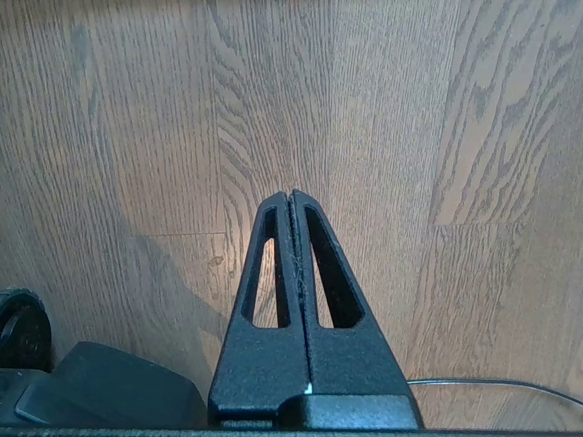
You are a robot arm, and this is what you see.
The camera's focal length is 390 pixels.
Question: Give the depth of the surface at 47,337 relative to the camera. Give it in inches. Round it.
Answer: About 19 in

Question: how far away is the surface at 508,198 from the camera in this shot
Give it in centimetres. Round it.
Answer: About 49 cm

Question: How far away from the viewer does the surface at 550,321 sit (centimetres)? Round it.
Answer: About 57 cm

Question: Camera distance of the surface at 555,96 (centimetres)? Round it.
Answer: About 44 cm

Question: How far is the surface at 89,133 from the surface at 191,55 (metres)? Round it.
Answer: About 0.14 m

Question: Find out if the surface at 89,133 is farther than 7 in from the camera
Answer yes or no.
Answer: Yes

